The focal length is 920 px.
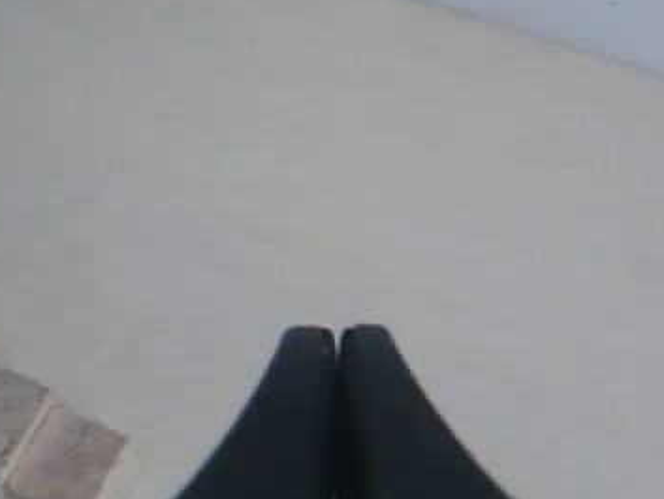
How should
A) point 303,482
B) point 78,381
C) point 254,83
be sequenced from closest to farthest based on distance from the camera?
point 303,482 < point 78,381 < point 254,83

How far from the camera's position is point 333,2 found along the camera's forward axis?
1.977ft

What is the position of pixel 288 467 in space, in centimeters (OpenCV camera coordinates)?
(-0.4, 1.9, 8.6)

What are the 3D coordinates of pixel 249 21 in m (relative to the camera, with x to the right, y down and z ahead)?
(-0.054, -0.148, 0.591)

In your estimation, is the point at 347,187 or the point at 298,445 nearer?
the point at 298,445

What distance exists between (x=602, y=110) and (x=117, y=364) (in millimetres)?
327

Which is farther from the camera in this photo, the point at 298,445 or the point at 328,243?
the point at 328,243

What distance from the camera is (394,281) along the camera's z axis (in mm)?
508

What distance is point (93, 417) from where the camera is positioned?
0.46 metres

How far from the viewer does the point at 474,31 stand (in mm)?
600

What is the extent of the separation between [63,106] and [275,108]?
0.416 ft

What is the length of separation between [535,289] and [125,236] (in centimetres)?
22.6

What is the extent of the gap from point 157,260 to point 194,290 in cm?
2.8

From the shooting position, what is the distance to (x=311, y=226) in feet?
1.71

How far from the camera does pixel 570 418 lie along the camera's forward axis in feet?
1.57

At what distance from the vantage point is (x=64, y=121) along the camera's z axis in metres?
0.55

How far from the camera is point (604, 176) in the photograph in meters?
0.55

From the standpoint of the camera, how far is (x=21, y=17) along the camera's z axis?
58.1cm

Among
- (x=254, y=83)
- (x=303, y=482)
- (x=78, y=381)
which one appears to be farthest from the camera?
(x=254, y=83)

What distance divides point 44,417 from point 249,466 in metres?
0.35

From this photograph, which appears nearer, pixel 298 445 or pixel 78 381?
pixel 298 445

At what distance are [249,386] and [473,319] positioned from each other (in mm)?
124

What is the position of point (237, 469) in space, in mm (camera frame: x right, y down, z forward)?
(-8, 19, 86)
